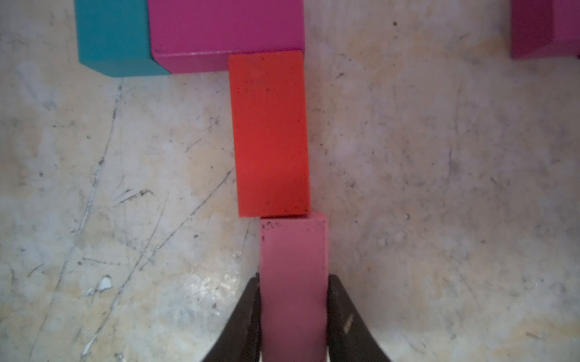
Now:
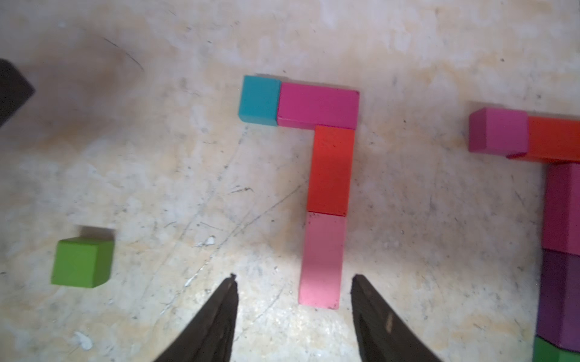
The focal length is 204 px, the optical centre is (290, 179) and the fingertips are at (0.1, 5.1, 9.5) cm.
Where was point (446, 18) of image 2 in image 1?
out of view
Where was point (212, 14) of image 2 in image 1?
out of view
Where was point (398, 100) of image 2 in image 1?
out of view
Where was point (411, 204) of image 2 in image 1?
[417, 169]
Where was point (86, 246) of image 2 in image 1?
out of view
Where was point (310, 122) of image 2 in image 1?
[216, 53]
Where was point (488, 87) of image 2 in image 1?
out of view
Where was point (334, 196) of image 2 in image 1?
[282, 181]
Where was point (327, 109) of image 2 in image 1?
[243, 20]
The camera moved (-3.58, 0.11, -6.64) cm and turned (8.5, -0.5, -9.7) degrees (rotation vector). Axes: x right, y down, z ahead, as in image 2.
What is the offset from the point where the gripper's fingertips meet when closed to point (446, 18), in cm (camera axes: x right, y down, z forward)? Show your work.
In image 1: out of view, so can't triangulate
Depth ≈ 17.3 cm
Right of the camera ≈ 13.3 cm
Down from the camera ≈ -12.8 cm
From the fingertips = (right, down, depth) - fingertips = (13.3, -12.8, 17.3) - (0.1, 5.1, 9.5) = (13.2, -17.9, 7.8) cm
If I closed now, would that point be between the fingertips? no
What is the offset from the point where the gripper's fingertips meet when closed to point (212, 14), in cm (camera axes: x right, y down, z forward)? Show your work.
In image 1: out of view, so can't triangulate
Depth ≈ 17.7 cm
Right of the camera ≈ -6.8 cm
Down from the camera ≈ -13.4 cm
From the fingertips = (right, down, depth) - fingertips = (-6.8, -13.4, 17.7) - (0.1, 5.1, 9.5) = (-6.9, -18.5, 8.2) cm
If I closed now, would that point be between the fingertips? no
